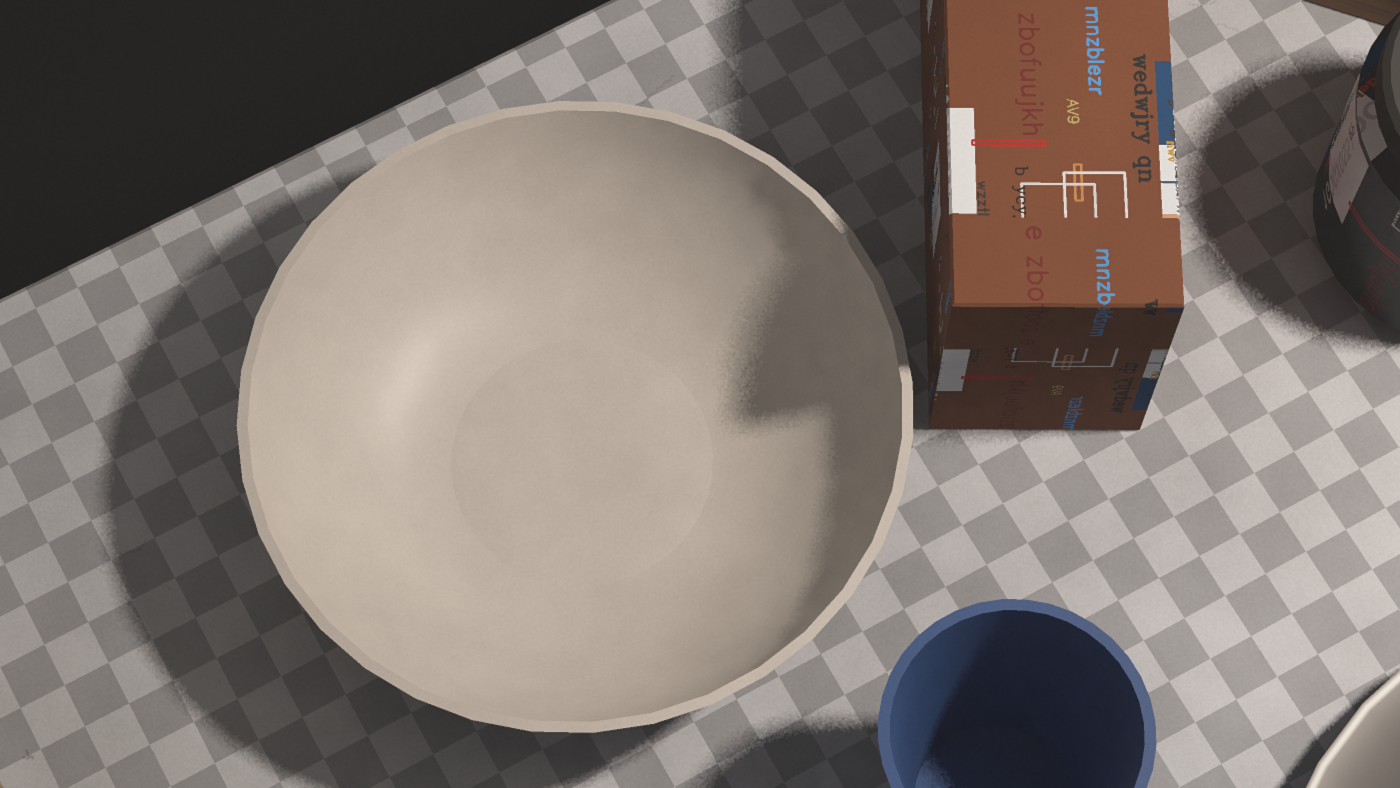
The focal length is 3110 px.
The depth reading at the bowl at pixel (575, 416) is 91 centimeters.
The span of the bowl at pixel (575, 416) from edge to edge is 19 centimeters.
